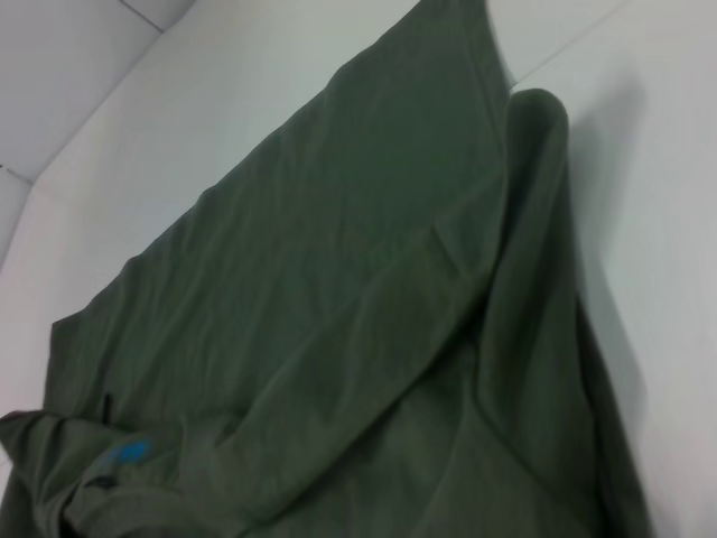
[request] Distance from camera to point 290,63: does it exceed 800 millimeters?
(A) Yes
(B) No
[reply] B
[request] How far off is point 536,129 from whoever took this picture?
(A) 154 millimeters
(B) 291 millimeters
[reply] B
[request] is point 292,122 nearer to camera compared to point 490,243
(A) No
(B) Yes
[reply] A
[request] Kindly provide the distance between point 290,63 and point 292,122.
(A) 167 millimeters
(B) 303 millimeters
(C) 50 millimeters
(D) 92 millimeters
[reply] D
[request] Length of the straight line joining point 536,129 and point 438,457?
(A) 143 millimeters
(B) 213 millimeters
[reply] A
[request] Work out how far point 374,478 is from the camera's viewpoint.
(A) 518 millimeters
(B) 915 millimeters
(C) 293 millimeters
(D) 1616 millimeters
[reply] C
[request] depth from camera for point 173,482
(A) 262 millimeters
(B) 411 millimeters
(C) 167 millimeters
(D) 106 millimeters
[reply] B
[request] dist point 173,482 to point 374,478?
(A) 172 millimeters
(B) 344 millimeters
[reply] A
